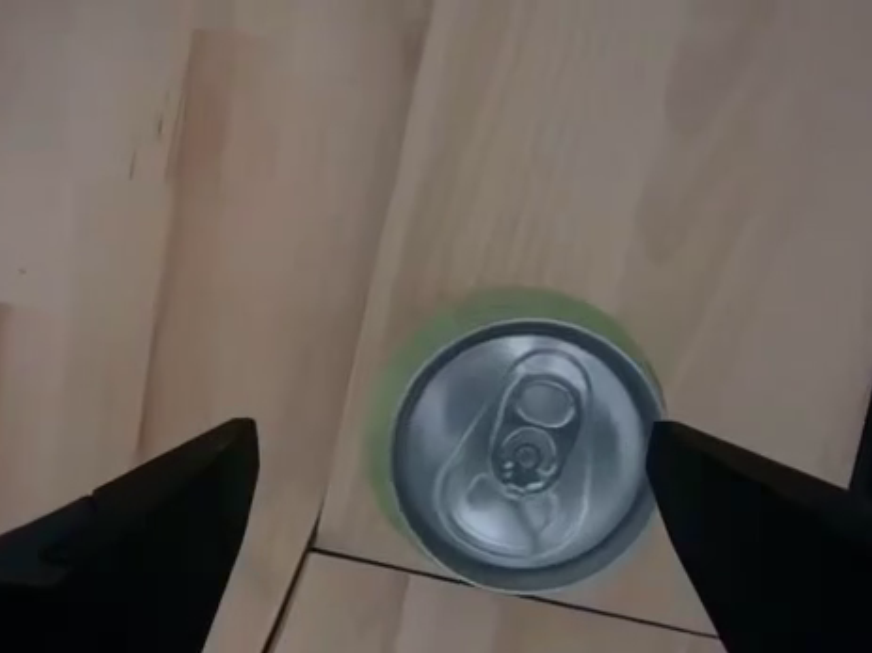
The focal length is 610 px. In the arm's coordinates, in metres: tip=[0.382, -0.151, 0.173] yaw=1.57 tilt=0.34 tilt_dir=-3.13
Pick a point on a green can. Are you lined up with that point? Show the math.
Green can: pixel (522, 461)
Going straight down, the gripper lands at: (457, 444)
Error right in the picture ≈ 0.012 m
Error up in the picture ≈ -0.004 m
Picture right, in the arm's axes = (cos(yaw), sin(yaw)) = (cos(1.57), sin(1.57)) = (0.001, 1.000)
Picture up, in the arm's axes = (-sin(yaw), cos(yaw)) = (-1.000, 0.001)
Move = error right · picture right + error up · picture up = 0.012 · (0.001, 1.000) + (-0.004) · (-1.000, 0.001) = (0.004, 0.012) m
Goal = tip + move = (0.382, -0.151) + (0.004, 0.012) = (0.386, -0.139) m
Distance to move = √(0.004² + 0.012²) = 0.013 m
Lined up (within 0.02 m)? 0.013 < 0.02, so yes
